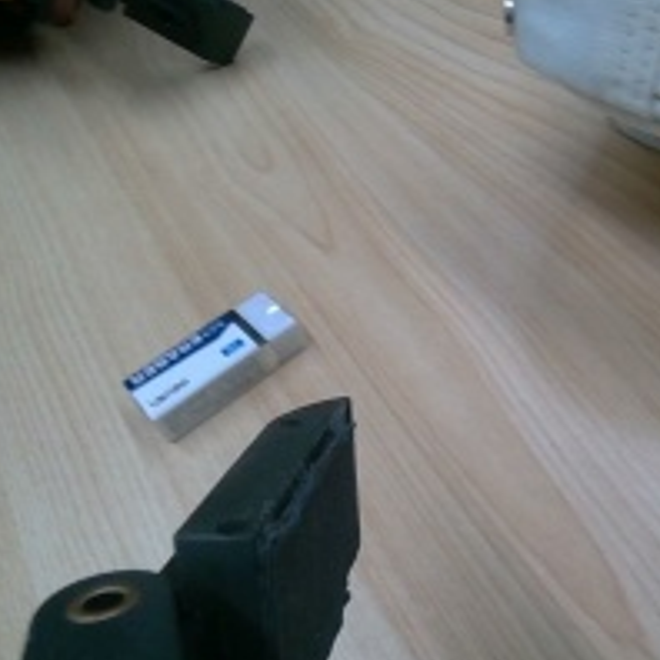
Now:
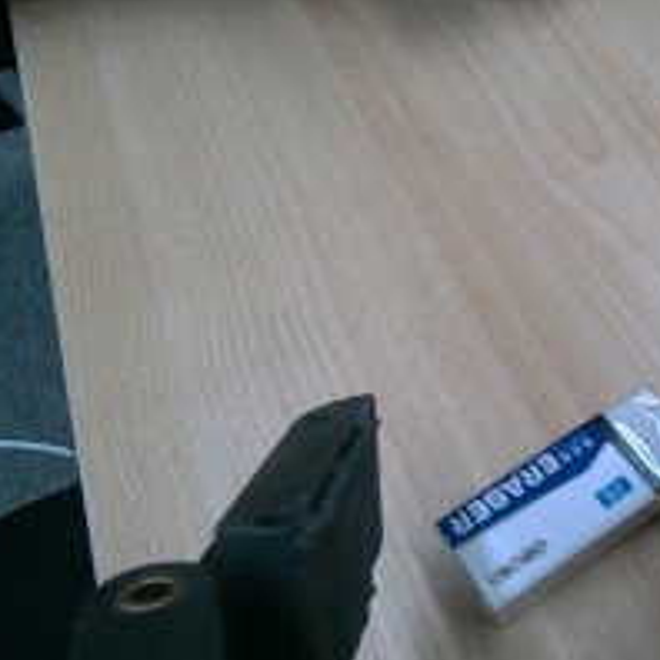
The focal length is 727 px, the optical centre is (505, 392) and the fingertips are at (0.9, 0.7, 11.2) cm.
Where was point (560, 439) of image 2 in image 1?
[206, 325]
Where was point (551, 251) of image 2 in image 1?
[229, 229]
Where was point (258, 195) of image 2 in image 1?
[24, 218]
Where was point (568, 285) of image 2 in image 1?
[237, 247]
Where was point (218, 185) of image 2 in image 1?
out of view
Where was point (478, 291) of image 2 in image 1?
[177, 259]
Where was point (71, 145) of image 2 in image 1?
out of view
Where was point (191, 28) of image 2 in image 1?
out of view
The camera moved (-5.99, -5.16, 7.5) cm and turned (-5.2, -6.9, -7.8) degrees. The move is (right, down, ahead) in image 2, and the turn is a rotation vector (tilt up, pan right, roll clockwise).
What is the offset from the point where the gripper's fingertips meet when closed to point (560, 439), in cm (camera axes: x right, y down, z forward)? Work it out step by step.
Same point in image 1: (206, 325)
Lens distortion: small
With the camera's turn undone = (206, 325) rotated by (5.2, 6.9, 7.8) degrees = (316, 229)
Disparity in x = 316 - 560 = -244 px
Pixels from centre = 316 - 505 = -189 px
Depth = (focal length * move right - pixels from centre * move ahead) / disparity = (727 * (-5.99) - (-189) * 7.5) / (-244) = (-4354.73 - (-1417.5)) / (-244) = -2937.23 / (-244) = 12.0 cm
Right of the camera = (x - centre x) * depth / focal length = (560 - 505) * 12.0 / 727 = 0.9 cm
Down from the camera = (y - centre y) * depth / focal length = (439 - 392) * 12.0 / 727 = 0.8 cm
Offset = (right, down, depth) - fingertips = (0.9, 0.8, 12.0) - (0.9, 0.7, 11.2) = (0.0, 0.1, 0.8) cm
Between the fingers? maybe
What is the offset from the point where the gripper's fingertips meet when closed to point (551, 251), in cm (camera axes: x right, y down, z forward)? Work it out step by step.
Same point in image 1: (229, 229)
Lens distortion: small
With the camera's turn undone = (229, 229) rotated by (5.2, 6.9, 7.8) degrees = (348, 135)
Disparity in x = 348 - 551 = -203 px
Pixels from centre = 348 - 505 = -157 px
Depth = (focal length * move right - pixels from centre * move ahead) / disparity = (727 * (-5.99) - (-157) * 7.5) / (-203) = (-4354.73 - (-1177.5)) / (-203) = -3177.23 / (-203) = 15.7 cm
Right of the camera = (x - centre x) * depth / focal length = (551 - 505) * 15.7 / 727 = 1.0 cm
Down from the camera = (y - centre y) * depth / focal length = (251 - 392) * 15.7 / 727 = -3.0 cm
Offset = (right, down, depth) - fingertips = (1.0, -3.0, 15.7) - (0.9, 0.7, 11.2) = (0.1, -3.7, 4.5) cm
Between the fingers? no
